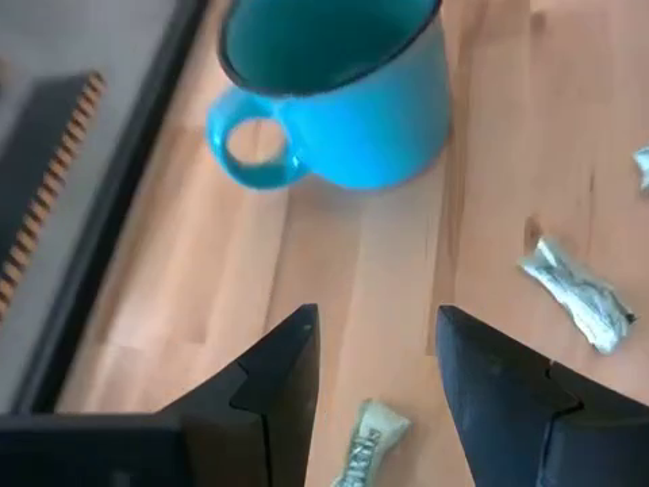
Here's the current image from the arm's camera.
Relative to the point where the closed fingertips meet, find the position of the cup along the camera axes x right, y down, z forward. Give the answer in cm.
(-1.4, -12.9, 15.1)
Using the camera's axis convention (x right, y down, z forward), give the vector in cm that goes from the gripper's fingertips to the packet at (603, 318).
(10.6, 1.2, 8.2)
